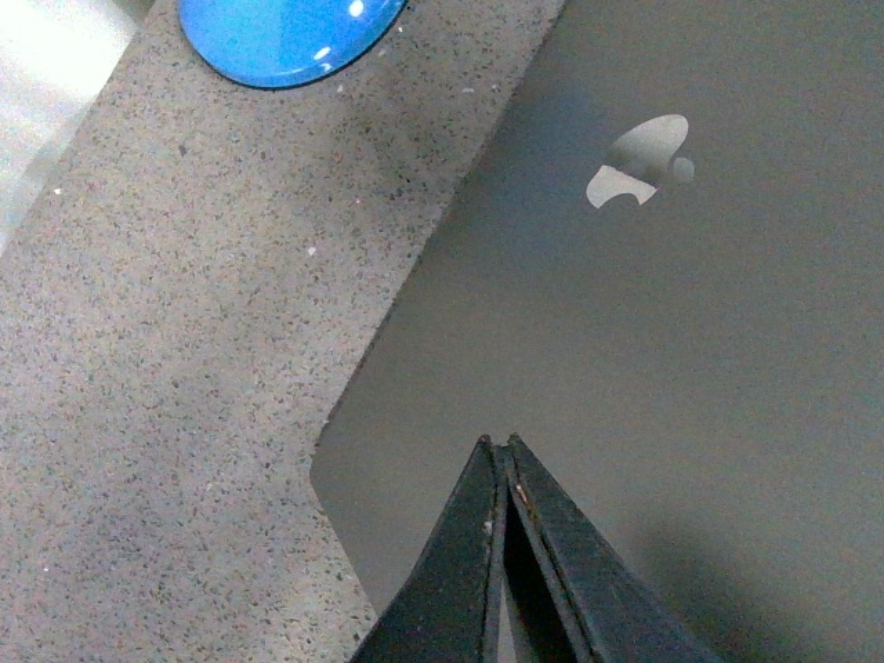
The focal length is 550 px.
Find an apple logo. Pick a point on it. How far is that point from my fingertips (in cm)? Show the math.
Where the fingertips would meet: at (489, 456), depth ≈ 10.2 cm
Apple logo: at (633, 169), depth ≈ 22.6 cm
Ahead = object depth - fingertip depth = 22.6 - 10.2 = 12.4 cm
Right of the fingertips ≈ 7.0 cm
Down from the fingertips ≈ -9.2 cm
Total distance = √(ahead² + right² + down²) = √(12.4² + 7.0² + (-9.2)²) = 17.0 cm
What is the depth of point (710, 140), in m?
0.217
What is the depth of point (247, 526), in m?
0.247
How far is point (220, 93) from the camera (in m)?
0.298
